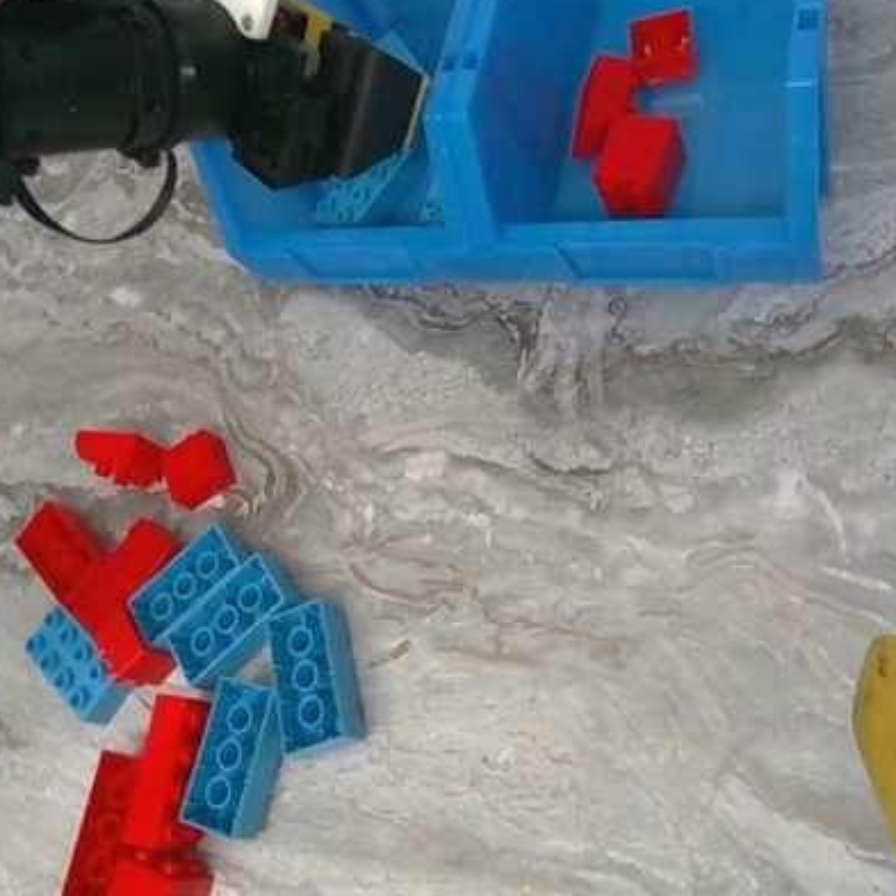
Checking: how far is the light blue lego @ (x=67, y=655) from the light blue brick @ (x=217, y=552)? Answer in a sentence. The straight-line distance between the light blue lego @ (x=67, y=655) and the light blue brick @ (x=217, y=552) is 99 millimeters.
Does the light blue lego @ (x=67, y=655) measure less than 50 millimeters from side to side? yes
